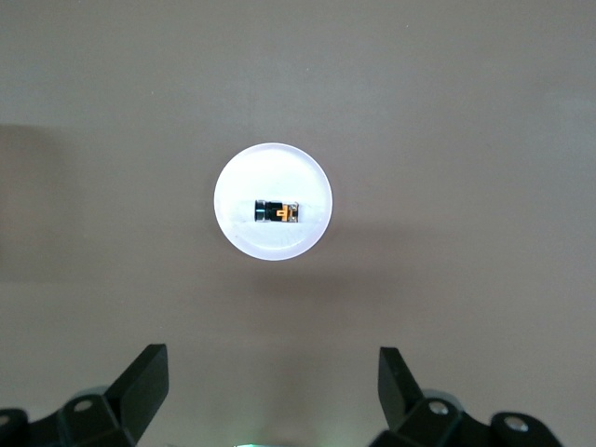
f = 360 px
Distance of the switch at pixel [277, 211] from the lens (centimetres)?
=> Close to 54.8 cm.
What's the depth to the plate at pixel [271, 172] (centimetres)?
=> 56.4 cm.
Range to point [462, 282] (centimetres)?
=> Looks like 60.4 cm.
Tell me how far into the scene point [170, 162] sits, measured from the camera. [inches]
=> Approximately 22.4 in.
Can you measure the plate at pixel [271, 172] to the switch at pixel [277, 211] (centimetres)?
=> That's roughly 6.5 cm.
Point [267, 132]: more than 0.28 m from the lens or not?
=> yes
